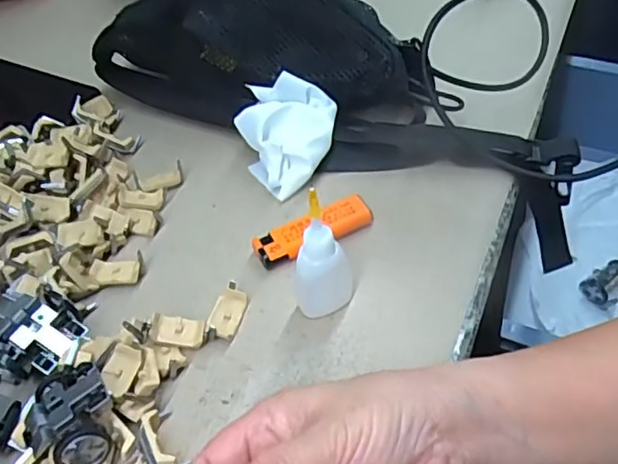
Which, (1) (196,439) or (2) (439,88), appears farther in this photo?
(2) (439,88)

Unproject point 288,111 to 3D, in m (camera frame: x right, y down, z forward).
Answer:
(-0.014, -0.087, 0.434)

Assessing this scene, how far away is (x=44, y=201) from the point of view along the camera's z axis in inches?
16.67

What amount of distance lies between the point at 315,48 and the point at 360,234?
148 mm

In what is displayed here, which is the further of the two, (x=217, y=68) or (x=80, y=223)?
(x=217, y=68)

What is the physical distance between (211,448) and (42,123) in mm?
314

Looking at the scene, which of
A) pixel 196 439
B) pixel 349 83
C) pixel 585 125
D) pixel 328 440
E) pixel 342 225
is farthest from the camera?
pixel 585 125

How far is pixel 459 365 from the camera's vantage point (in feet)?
0.944

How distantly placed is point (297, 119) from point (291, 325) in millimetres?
155

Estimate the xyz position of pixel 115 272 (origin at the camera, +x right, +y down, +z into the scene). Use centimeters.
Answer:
(-12.7, 2.7, 39.4)

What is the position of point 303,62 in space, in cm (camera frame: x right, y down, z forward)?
(-0.4, -12.6, 44.7)

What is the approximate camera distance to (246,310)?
1.223ft

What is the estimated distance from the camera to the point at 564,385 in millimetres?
282

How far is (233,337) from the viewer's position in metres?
0.359

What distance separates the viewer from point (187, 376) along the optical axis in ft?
1.142

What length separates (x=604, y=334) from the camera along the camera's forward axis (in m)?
0.316

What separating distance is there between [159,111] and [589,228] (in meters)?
0.530

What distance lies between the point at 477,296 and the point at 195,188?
0.217 meters

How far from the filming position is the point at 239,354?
35.4cm

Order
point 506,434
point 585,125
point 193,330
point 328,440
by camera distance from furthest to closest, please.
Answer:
point 585,125
point 193,330
point 506,434
point 328,440

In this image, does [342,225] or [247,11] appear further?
[247,11]

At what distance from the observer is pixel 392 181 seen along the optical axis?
43.7 cm

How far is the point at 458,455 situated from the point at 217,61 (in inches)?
12.86
